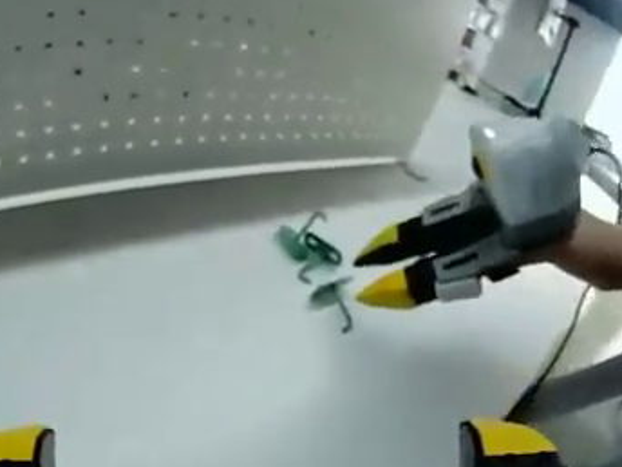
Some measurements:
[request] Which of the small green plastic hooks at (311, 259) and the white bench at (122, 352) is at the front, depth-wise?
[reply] The white bench.
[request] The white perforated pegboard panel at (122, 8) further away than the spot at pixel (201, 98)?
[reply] No.
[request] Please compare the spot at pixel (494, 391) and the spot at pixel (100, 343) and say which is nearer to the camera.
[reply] The spot at pixel (100, 343).
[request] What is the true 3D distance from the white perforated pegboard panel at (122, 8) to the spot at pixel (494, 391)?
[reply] ~459 mm.
